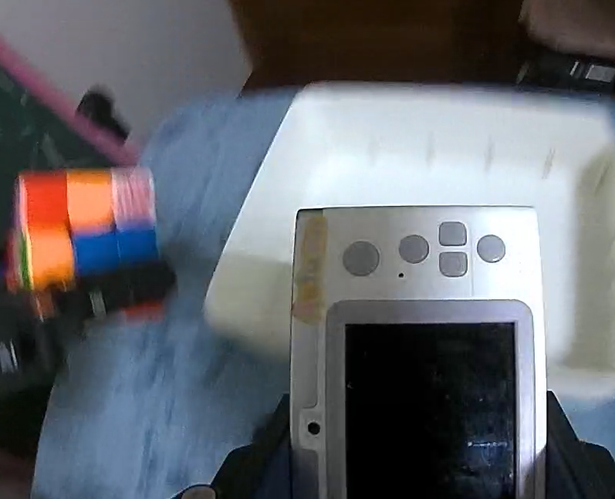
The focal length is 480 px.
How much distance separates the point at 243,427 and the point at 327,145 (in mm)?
267

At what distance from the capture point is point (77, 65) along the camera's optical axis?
87.0 centimetres

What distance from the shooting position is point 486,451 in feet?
0.278

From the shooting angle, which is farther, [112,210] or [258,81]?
[258,81]

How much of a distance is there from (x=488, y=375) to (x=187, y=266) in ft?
1.346

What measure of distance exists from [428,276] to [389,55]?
1.478 metres

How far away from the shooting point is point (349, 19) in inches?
52.93

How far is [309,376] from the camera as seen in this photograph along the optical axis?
0.098 meters

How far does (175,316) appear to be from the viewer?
44.1cm

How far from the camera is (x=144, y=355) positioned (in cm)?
42.7

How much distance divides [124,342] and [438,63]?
1301 mm

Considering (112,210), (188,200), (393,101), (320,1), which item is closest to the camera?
(112,210)

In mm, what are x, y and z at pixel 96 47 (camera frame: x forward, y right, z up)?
(910, -487, 437)

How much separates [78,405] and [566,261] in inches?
18.98

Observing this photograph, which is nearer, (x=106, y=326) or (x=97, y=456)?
(x=97, y=456)

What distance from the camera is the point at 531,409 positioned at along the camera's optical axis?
0.276 feet

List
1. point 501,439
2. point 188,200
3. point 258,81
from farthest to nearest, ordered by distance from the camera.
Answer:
point 258,81 → point 188,200 → point 501,439

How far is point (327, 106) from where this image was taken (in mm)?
424

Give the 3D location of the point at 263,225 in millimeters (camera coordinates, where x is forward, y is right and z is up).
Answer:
(377, -35, 19)

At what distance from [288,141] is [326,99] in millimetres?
57

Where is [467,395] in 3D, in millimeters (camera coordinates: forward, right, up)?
(89, 31, -30)

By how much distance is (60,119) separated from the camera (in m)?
0.603

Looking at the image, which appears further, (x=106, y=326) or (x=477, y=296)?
(x=106, y=326)
